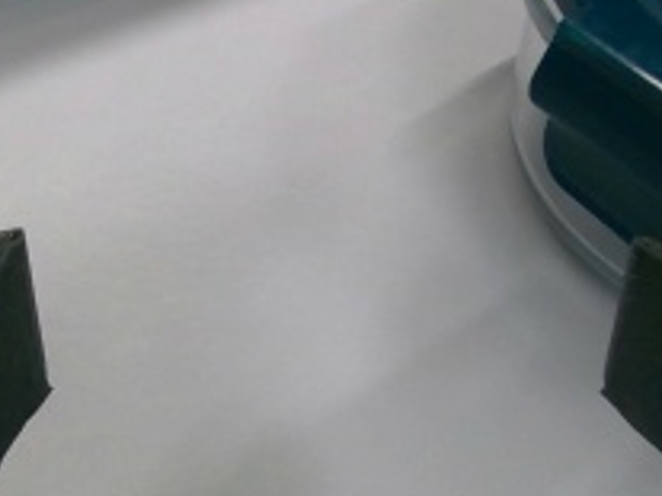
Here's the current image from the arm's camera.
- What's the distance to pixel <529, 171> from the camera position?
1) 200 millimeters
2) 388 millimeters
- 1
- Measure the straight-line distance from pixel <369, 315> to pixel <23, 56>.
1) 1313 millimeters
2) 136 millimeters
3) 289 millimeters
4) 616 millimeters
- 2
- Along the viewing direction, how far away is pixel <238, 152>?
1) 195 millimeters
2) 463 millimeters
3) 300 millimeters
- 1
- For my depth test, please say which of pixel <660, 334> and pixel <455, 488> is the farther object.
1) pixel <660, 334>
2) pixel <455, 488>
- 2
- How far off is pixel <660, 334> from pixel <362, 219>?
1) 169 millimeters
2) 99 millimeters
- 2
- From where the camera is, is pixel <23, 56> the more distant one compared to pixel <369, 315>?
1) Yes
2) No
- 1
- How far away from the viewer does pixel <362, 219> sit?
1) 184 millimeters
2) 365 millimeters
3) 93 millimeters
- 1
